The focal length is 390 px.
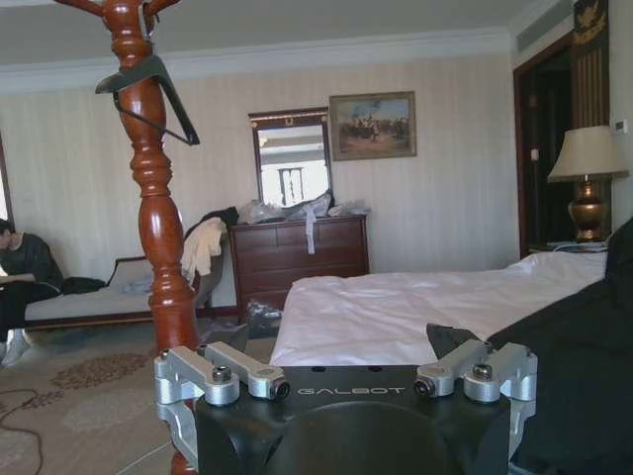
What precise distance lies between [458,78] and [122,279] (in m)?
3.736

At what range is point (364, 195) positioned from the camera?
12.511 feet

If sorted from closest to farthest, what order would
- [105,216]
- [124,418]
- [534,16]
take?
[124,418]
[534,16]
[105,216]

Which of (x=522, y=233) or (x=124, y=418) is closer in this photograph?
(x=124, y=418)

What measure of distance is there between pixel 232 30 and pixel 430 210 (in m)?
2.421

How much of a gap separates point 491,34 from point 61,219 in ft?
14.848

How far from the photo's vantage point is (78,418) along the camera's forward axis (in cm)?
200.6

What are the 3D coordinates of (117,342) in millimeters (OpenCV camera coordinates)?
(-1677, 835, 3217)

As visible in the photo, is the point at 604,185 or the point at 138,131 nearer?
the point at 138,131

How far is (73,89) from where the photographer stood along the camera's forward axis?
3685 millimetres

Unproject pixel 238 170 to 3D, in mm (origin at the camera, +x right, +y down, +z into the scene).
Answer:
(-773, -694, 3769)

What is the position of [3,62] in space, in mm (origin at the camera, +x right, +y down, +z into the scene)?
(-2862, -1630, 3510)

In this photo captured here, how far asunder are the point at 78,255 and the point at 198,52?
2288 mm

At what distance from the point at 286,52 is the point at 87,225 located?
2.552m

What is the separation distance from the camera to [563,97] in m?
3.502

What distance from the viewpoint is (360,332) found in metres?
1.057

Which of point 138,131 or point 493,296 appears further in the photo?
point 493,296

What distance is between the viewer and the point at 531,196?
3726mm

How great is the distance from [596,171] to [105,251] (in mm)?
4102

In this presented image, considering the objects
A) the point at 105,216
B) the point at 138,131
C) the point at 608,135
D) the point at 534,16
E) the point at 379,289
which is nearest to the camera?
the point at 138,131

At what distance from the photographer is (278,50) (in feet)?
12.057

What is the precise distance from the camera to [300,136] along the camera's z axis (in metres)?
3.700

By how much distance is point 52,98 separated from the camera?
3690 millimetres
